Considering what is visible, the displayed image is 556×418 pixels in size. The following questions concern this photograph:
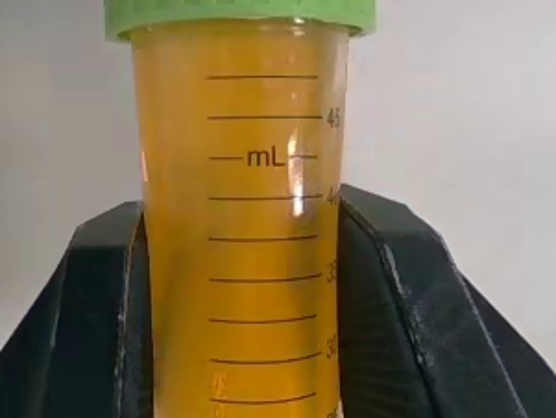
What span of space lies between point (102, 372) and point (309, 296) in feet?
0.100

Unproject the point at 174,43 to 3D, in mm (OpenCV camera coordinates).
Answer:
(-12, -19, 81)

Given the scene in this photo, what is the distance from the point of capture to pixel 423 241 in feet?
0.266

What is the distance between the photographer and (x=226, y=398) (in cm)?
8.7

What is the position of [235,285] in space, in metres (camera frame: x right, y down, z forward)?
(-0.005, 0.009, 0.084)

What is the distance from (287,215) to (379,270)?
0.013 meters

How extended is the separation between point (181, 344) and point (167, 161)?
0.022 meters

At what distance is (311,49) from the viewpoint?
0.083 m

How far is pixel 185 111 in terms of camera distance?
0.082 metres

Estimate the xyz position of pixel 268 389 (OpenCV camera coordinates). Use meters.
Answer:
(-0.001, 0.021, 0.087)

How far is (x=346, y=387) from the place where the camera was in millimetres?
91

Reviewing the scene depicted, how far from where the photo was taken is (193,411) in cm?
8.8

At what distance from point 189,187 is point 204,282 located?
0.036 feet

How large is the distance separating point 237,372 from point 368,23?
4.4 cm

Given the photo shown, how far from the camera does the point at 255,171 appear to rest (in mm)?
82

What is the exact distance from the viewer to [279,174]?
0.083 meters

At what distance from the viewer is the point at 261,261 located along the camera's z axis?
0.276 ft
